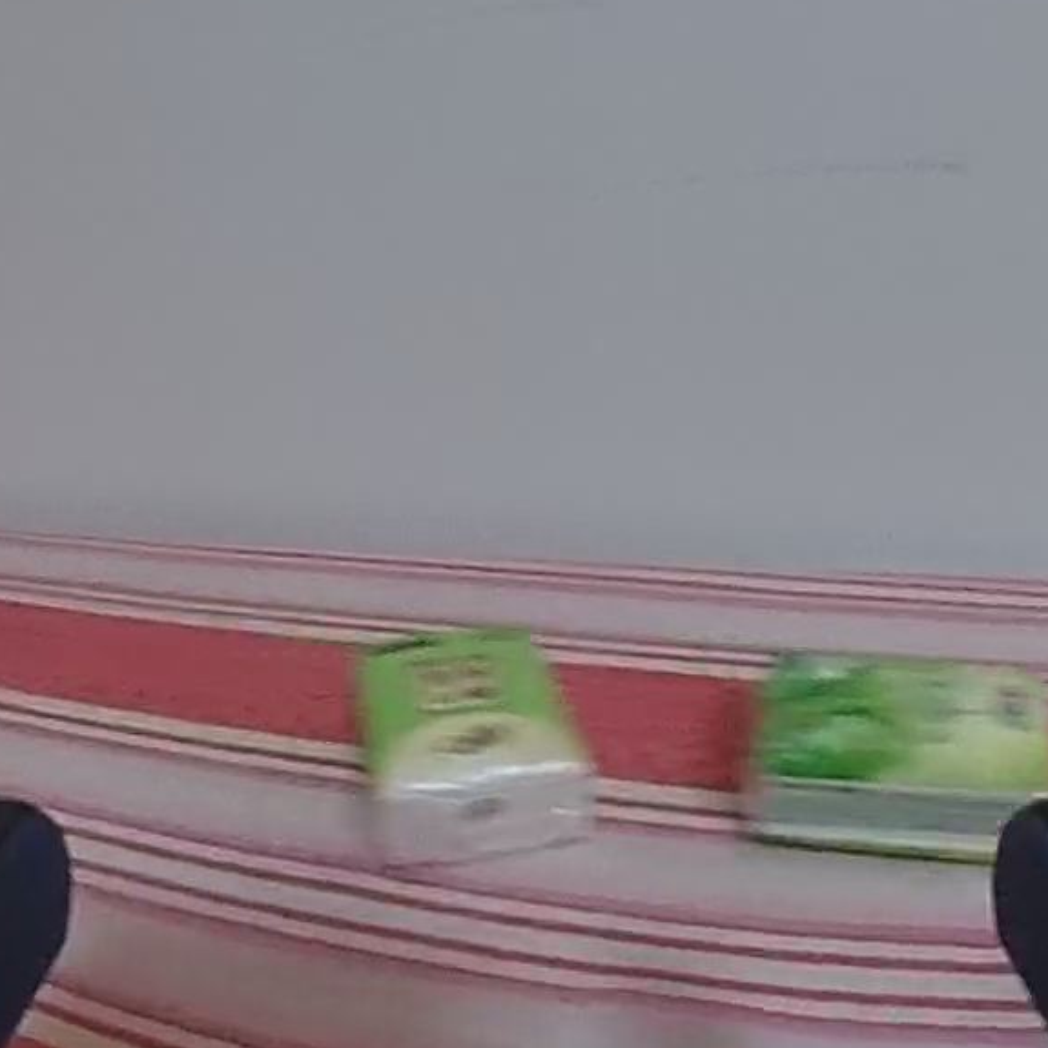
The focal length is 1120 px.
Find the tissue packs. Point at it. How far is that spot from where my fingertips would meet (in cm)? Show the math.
Where the fingertips would meet: at (521, 765), depth ≈ 13.1 cm
Tissue packs: at (474, 746), depth ≈ 25.3 cm
Forward = object depth − fingertip depth = 25.3 − 13.1 = 12.2 cm
Right of the fingertips ≈ -1.1 cm
Down from the fingertips ≈ 2.8 cm
Distance = √(forward² + right² + down²) = √(12.2² + (-1.1)² + 2.8²) = 12.6 cm
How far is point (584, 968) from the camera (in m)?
0.229
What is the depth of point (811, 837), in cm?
24.6
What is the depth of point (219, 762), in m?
0.305
